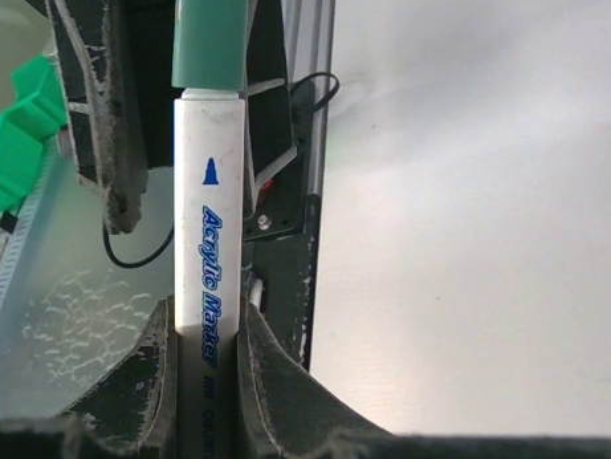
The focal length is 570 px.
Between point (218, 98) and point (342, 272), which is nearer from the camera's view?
point (218, 98)

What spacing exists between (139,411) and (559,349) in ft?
1.19

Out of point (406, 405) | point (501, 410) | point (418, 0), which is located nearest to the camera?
point (501, 410)

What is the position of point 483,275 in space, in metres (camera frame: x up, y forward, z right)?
(-0.034, 0.436, 0.126)

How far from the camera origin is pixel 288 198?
1.823 feet

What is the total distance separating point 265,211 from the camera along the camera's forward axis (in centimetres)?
56.1

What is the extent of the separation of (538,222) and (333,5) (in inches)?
15.68

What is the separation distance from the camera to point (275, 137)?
0.606 feet

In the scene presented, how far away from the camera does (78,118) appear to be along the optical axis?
0.584 ft

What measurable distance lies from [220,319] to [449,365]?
0.33m

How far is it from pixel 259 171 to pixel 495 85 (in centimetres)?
40.1

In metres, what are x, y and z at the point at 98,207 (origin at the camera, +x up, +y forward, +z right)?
(0.029, 0.721, -0.272)

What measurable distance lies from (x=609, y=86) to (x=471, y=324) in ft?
0.70

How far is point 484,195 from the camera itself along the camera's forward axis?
473 mm

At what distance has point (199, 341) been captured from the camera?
109mm

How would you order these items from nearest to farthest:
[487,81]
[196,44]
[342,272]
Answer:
[196,44]
[342,272]
[487,81]

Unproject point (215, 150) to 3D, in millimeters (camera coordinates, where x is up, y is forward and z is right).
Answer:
(14, 102, -16)

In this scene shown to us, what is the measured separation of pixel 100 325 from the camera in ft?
1.96

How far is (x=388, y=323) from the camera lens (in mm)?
450

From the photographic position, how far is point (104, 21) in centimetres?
14.7

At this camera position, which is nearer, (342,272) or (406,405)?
(406,405)

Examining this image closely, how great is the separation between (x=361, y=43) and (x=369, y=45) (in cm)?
1.3

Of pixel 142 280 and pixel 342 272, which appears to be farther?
pixel 142 280
